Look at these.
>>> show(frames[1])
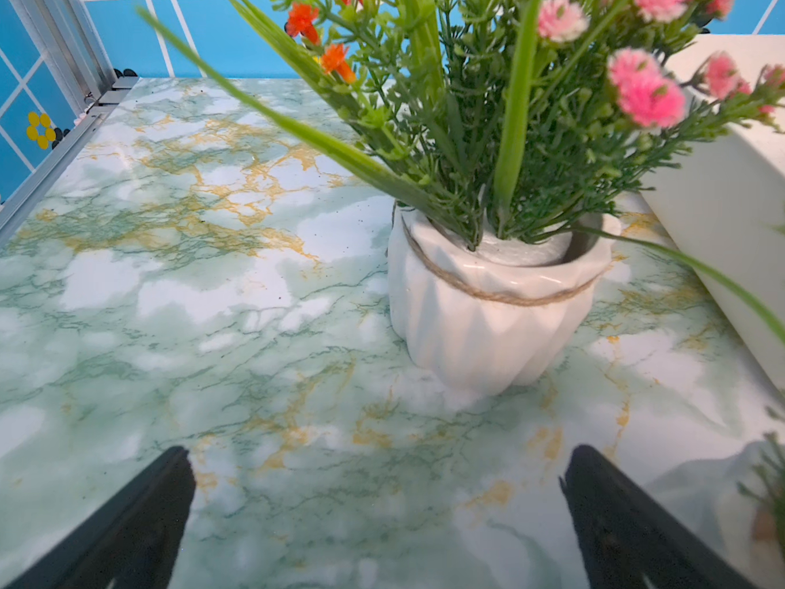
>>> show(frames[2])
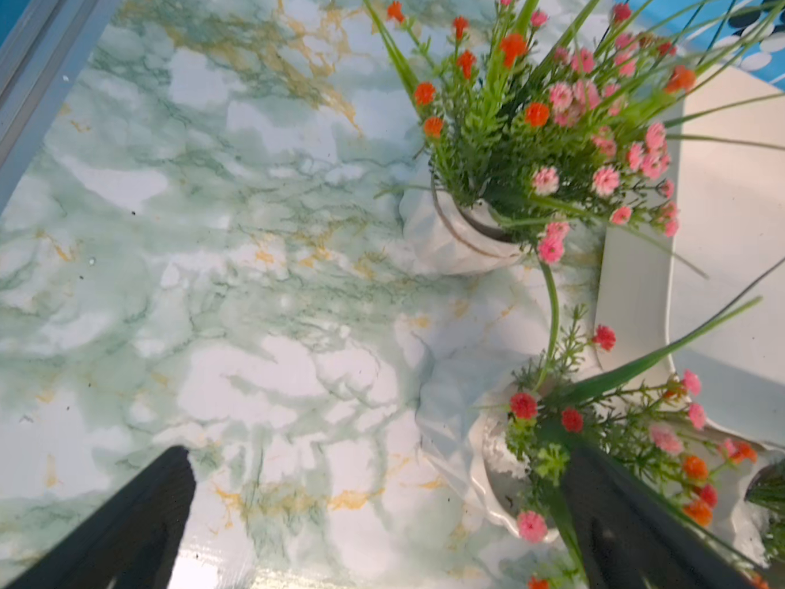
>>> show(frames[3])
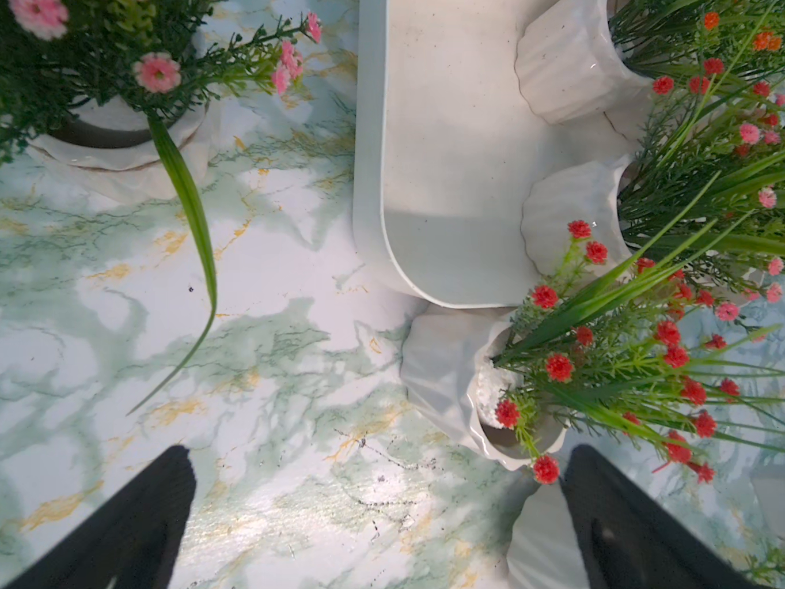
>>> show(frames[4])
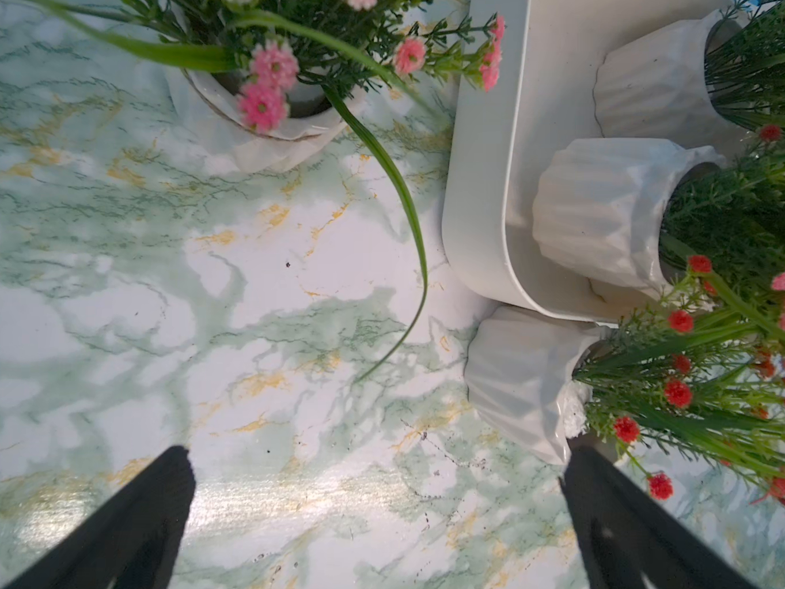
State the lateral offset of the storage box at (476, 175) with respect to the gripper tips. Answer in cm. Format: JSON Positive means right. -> {"right_cm": 6.3}
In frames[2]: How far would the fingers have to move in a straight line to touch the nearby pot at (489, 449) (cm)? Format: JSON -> {"estimate_cm": 13.2}
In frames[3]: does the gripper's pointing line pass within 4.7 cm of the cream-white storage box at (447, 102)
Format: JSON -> {"estimate": false}
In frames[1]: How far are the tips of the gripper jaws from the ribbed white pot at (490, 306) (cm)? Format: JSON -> {"estimate_cm": 6.8}
